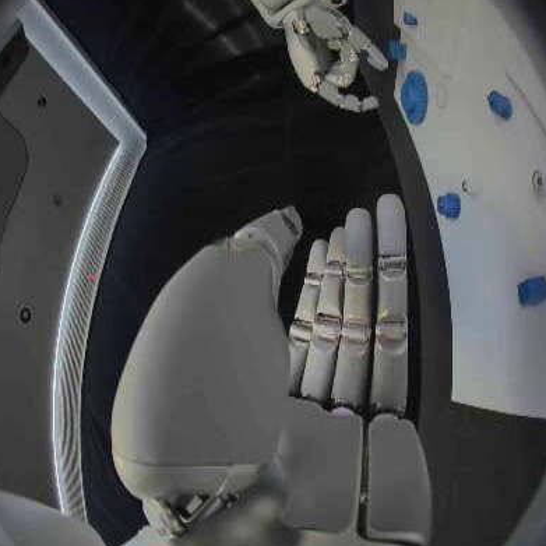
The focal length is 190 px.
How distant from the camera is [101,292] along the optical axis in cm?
91.1

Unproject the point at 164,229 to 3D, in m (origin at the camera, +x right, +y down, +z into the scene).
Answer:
(-0.570, -0.189, 0.884)

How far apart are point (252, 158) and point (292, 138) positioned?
20.8cm

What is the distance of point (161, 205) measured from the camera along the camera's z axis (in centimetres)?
95.3

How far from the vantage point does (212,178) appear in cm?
89.1

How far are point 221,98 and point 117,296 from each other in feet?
4.177

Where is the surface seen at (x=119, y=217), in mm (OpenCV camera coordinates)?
(-1121, -346, 1086)

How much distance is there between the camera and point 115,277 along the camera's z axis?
90.3 cm

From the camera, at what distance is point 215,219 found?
79.9 centimetres

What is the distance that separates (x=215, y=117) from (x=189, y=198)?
56.2cm

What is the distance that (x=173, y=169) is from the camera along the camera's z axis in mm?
1031

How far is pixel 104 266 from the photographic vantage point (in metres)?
0.939

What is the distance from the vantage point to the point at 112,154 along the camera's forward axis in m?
1.028

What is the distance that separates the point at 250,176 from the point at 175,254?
454 mm

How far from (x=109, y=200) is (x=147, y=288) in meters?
0.755

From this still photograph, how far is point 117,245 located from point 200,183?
2.249 ft

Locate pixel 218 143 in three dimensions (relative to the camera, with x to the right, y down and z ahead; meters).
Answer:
(-0.307, -0.607, 0.973)

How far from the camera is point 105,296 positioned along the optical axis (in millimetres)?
887
